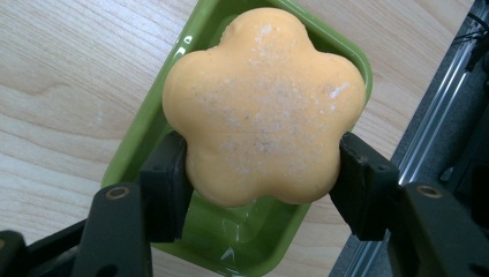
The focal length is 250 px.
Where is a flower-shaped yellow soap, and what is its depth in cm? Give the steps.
Position in the image: (263, 96)
Opposite edges: (187, 55), (335, 177)
Span in pixels = √((335 - 187)² + (177 - 55)²) = 192 px
True span ≈ 5.9 cm
Distance from the camera = focal length × true span / span in pixels = 250 × 5.9 / 192 = 7.7 cm
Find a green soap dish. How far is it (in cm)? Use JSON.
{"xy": [234, 242], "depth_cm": 13.9}
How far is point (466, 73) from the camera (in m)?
0.951
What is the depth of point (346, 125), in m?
0.078
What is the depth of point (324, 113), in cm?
7.4
